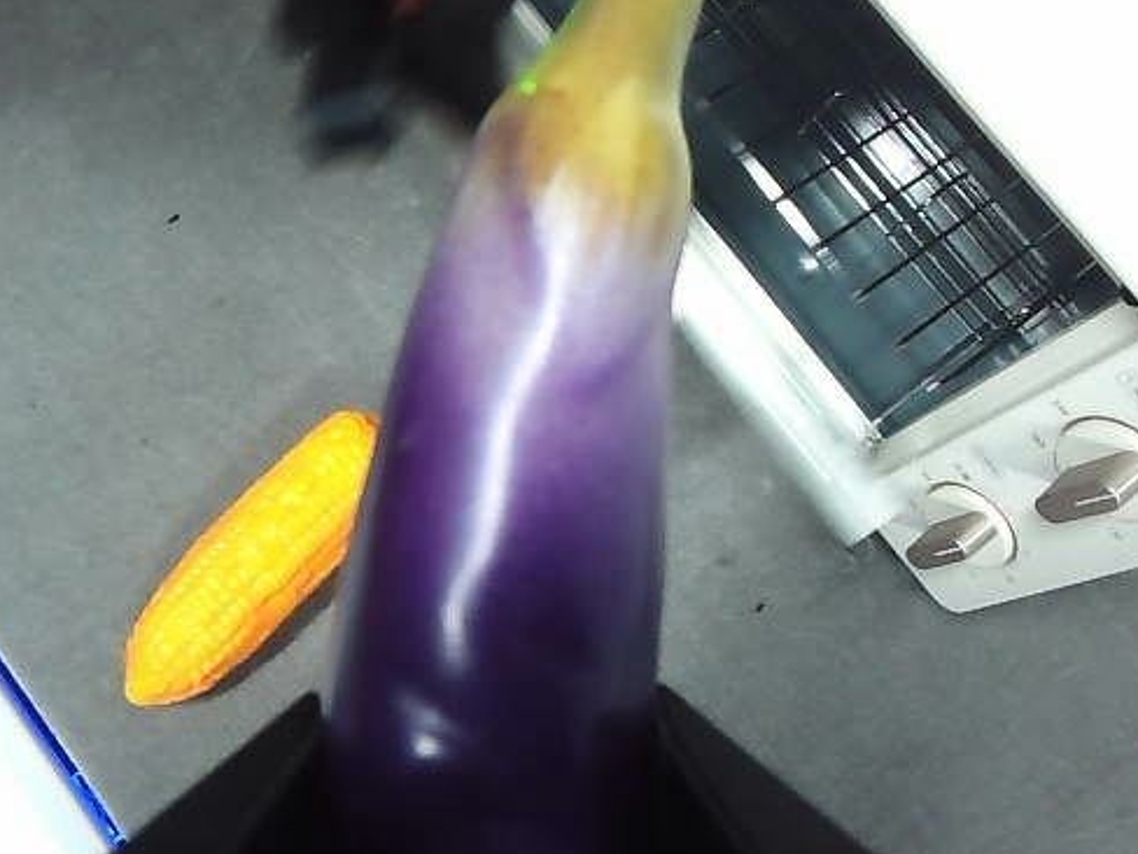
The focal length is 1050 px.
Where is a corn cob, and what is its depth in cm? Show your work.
Location: (253, 558)
Edges: (214, 520), (300, 606)
Span in pixels = sqrt((300 - 214)**2 + (606 - 520)**2) = 122 px
Actual span ~ 4.6 cm
Distance from the camera = focal length * actual span / span in pixels = 1050 * 4.6 / 122 = 39.6 cm
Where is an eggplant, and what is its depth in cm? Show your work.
Location: (521, 544)
Edges: (371, 476), (662, 494)
Span in pixels = sqrt((662 - 371)**2 + (494 - 476)**2) = 292 px
Actual span ~ 2.9 cm
Distance from the camera = focal length * actual span / span in pixels = 1050 * 2.9 / 292 = 10.4 cm
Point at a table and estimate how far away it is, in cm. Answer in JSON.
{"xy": [19, 220], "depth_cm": 44.6}
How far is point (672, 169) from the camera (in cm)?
11.0
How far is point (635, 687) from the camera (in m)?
0.102
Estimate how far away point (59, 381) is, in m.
0.429
